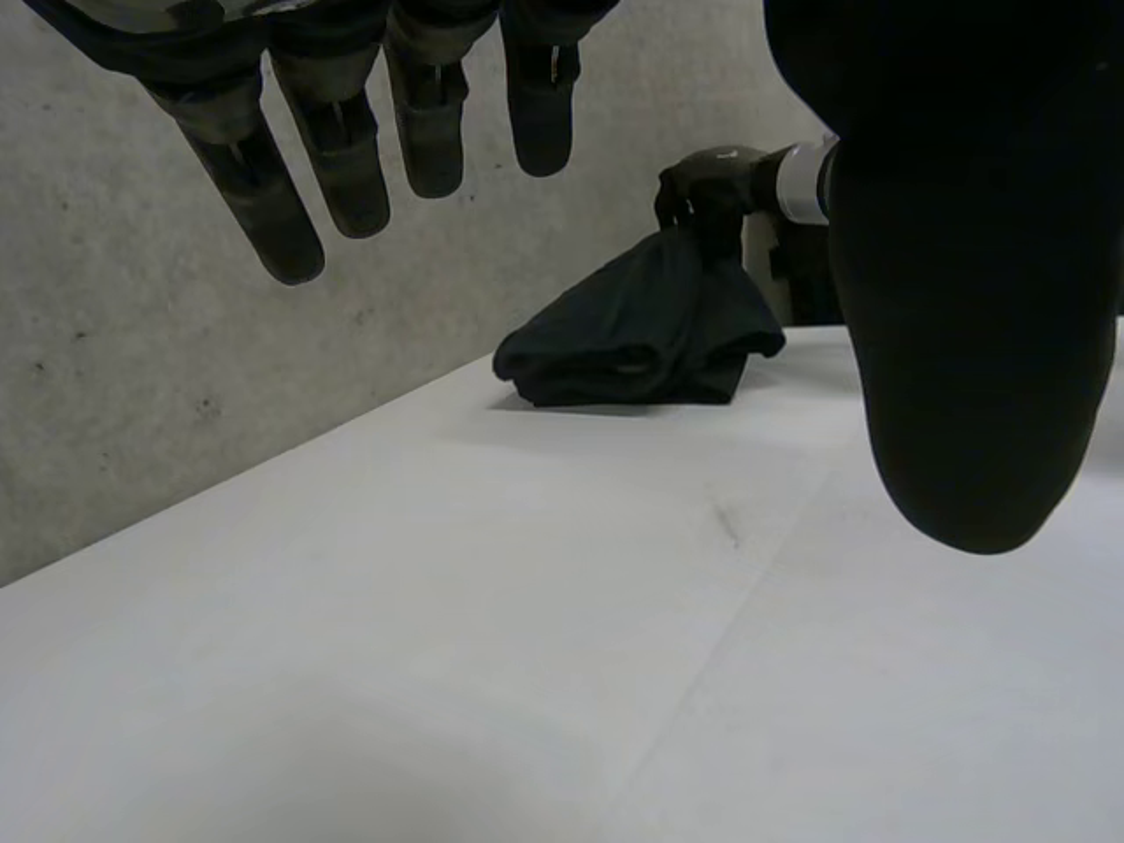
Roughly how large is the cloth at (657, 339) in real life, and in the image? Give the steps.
Actual size ≈ 20.6 cm
Endpoints: (559, 405), (749, 278)
Size in pixels = √((749 − 559)² + (405 − 278)²) = 229 px
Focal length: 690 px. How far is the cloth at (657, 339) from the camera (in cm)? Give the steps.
Depth = focal length × actual size / size in pixels = 690 × 20.6 / 229 = 62.1 cm
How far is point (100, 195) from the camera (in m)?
0.58
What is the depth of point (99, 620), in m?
0.44
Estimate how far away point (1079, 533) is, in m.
0.32
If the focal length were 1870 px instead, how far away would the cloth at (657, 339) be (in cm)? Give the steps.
Depth = focal length × actual size / size in pixels = 1870 × 20.6 / 229 = 168.2 cm
